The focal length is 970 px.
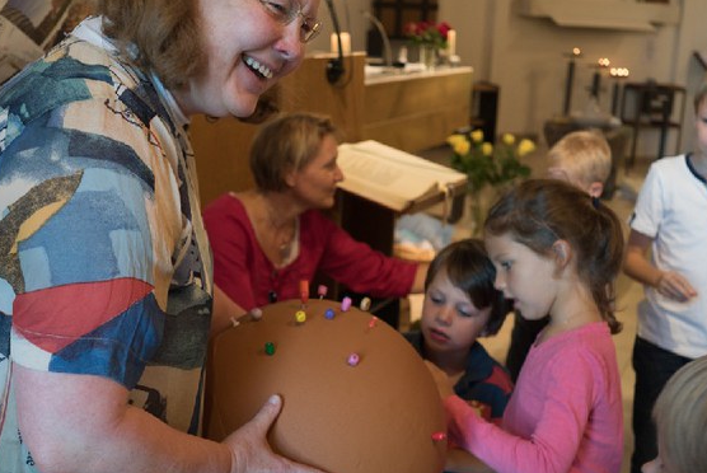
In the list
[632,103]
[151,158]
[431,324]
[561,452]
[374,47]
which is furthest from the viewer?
[632,103]

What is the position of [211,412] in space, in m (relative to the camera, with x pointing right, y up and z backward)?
(-0.21, -0.27, -1.45)

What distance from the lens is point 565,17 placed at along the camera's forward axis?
463 inches

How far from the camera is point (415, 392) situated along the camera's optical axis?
153cm

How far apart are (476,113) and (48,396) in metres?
9.92

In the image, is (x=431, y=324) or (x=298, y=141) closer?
(x=431, y=324)

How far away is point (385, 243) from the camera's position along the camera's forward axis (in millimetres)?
3811

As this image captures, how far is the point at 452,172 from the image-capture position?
357 centimetres

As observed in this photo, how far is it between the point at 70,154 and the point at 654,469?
0.80 m

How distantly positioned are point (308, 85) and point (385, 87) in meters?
1.85

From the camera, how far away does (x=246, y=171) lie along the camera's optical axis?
3.42 m

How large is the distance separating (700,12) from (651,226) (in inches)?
439

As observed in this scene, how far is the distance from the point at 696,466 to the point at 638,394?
6.00ft

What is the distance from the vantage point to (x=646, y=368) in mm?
2830

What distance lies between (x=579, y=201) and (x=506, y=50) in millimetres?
9978

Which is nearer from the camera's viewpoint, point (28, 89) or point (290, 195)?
point (28, 89)

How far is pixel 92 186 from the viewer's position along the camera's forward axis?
106 cm

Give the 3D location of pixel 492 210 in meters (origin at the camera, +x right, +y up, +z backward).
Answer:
(0.28, 0.05, -1.98)

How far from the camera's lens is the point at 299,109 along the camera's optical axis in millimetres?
3491

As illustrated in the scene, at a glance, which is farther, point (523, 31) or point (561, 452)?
point (523, 31)

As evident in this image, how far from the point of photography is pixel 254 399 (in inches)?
55.9

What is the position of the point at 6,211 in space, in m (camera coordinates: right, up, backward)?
(-0.39, 0.03, -1.09)

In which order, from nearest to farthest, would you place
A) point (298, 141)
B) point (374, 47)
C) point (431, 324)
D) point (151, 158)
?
point (151, 158) < point (431, 324) < point (298, 141) < point (374, 47)
